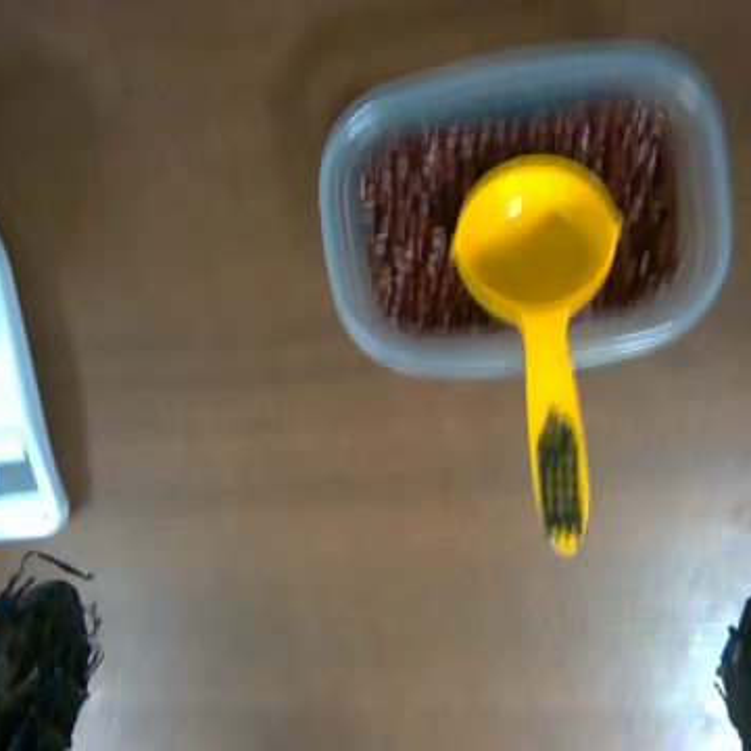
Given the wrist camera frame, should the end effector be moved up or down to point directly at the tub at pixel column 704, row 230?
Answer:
Up
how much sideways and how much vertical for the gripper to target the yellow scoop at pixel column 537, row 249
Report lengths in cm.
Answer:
5.0 cm to the right, 0.1 cm up
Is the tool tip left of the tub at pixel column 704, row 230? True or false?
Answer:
True
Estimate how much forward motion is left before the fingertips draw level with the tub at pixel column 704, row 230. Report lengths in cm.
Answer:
19.6 cm
